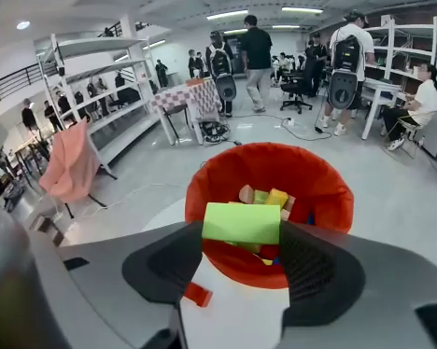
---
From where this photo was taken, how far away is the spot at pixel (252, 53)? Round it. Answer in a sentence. From the lens, the spot at pixel (252, 53) is about 6 feet away.
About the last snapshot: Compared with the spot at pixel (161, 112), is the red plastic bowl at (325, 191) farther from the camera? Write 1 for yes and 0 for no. 0
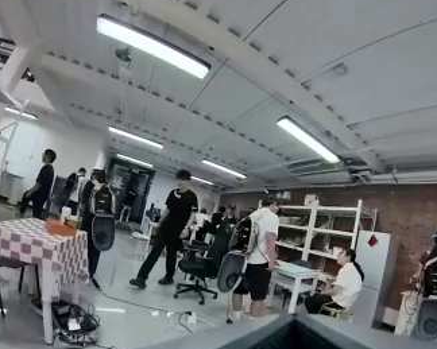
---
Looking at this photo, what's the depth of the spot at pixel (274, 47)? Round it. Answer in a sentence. The distance between the lens and the spot at pixel (274, 47) is 6 feet.
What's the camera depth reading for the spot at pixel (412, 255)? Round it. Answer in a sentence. The camera's distance to the spot at pixel (412, 255) comes out to 6 feet.
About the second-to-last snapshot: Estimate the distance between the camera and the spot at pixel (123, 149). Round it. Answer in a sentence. The camera's distance to the spot at pixel (123, 149) comes out to 8 feet.
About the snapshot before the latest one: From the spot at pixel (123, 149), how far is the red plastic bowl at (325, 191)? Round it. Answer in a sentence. The straight-line distance between the spot at pixel (123, 149) and the red plastic bowl at (325, 191) is 10 feet.
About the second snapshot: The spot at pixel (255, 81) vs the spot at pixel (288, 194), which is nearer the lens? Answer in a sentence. Weighing the spot at pixel (255, 81) against the spot at pixel (288, 194) for camera distance, the nearer is the spot at pixel (255, 81).
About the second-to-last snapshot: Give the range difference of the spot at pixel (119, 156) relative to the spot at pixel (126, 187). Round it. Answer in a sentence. The range offset of the spot at pixel (119, 156) beyond the spot at pixel (126, 187) is 2 feet.
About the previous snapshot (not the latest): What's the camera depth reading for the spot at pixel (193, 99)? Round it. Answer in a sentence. In camera coordinates, the spot at pixel (193, 99) has a depth of 5 feet.
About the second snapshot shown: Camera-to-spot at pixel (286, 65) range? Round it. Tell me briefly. The depth of the spot at pixel (286, 65) is 7 feet.
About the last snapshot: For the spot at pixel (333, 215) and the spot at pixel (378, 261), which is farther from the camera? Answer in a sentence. Between the spot at pixel (333, 215) and the spot at pixel (378, 261), the greater distance from the camera belongs to the spot at pixel (333, 215).
